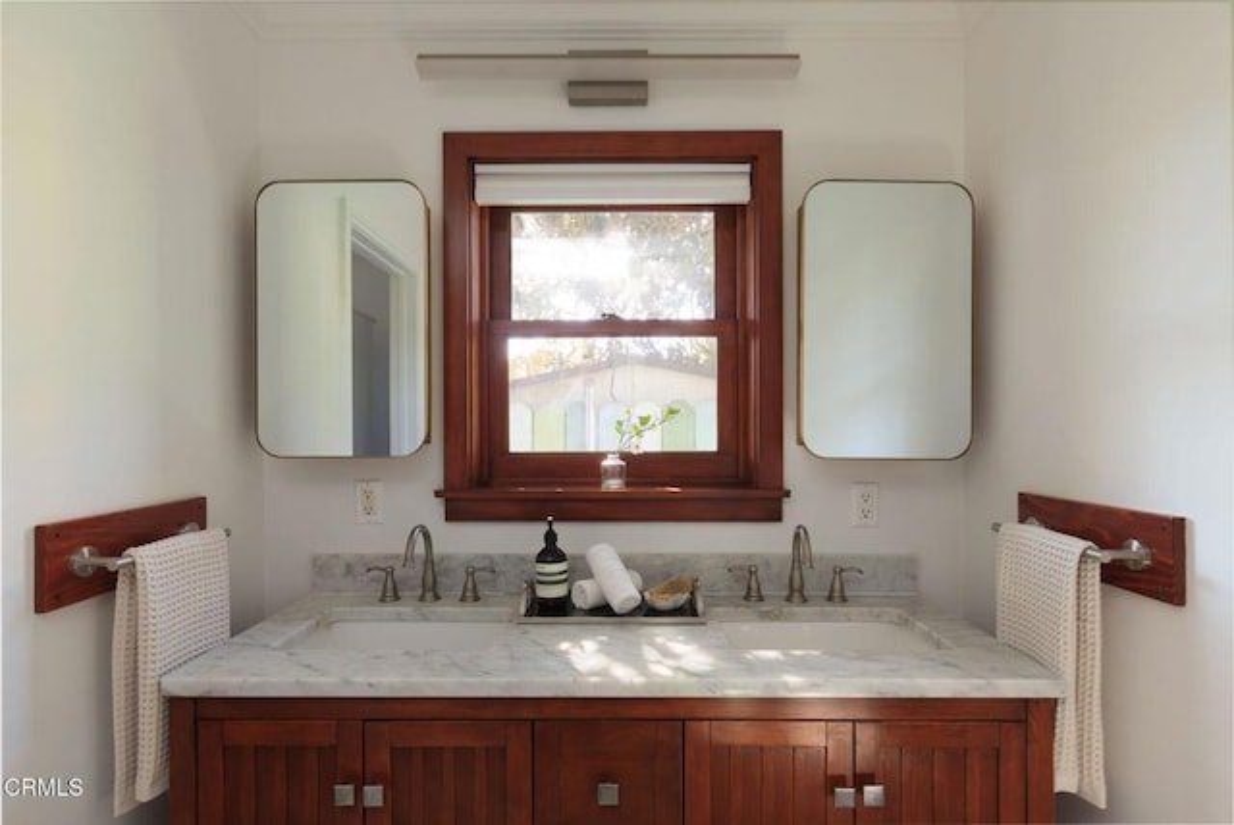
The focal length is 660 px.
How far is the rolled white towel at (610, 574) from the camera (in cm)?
167.2
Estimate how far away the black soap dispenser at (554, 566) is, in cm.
170.3
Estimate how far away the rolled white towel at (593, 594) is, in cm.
168.9
